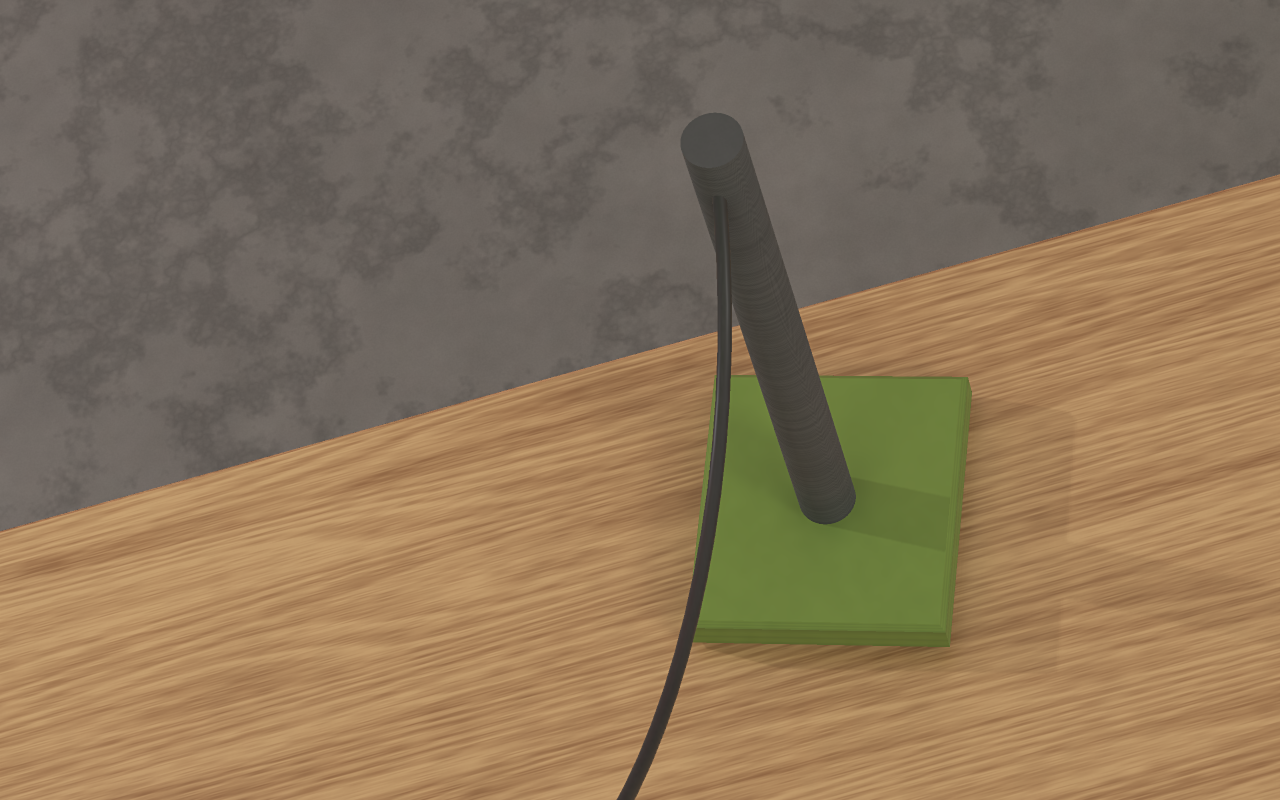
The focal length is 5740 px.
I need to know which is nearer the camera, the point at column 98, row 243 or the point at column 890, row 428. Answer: The point at column 890, row 428
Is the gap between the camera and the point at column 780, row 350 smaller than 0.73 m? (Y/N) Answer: N
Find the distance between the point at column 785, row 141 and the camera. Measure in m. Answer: 2.9 m
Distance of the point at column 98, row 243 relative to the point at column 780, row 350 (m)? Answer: 1.2 m
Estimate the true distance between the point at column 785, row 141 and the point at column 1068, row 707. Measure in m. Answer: 1.1 m
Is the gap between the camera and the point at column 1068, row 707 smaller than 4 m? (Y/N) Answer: Y
